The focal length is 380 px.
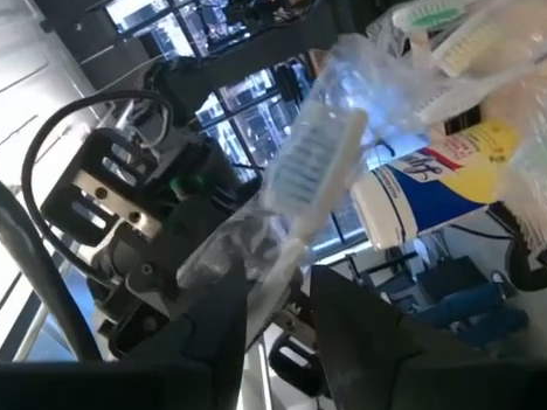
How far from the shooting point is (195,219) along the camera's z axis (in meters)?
0.178

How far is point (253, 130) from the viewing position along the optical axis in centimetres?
452.6

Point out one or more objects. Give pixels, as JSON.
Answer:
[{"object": "wrapped toothbrush", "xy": [305, 183]}]

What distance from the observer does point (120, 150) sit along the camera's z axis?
0.634 ft

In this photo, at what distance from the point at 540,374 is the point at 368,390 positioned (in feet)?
0.124

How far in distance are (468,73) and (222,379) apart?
0.625 feet

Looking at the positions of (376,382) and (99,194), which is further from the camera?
(99,194)

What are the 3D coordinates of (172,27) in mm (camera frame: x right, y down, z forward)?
(-1104, -1931, 4047)

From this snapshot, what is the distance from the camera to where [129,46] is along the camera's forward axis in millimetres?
4121

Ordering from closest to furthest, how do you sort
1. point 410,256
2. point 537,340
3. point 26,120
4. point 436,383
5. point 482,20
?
point 436,383 → point 482,20 → point 537,340 → point 26,120 → point 410,256

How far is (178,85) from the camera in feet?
1.690

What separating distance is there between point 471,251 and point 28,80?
175.12 inches

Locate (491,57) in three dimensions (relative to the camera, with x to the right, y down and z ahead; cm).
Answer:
(10.1, -6.8, 18.2)

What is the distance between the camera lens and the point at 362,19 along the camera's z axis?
46.8 centimetres

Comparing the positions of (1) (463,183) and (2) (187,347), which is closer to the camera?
(2) (187,347)

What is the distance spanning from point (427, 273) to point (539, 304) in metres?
1.061

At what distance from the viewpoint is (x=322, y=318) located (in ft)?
0.309

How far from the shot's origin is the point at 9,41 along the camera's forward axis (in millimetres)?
3447
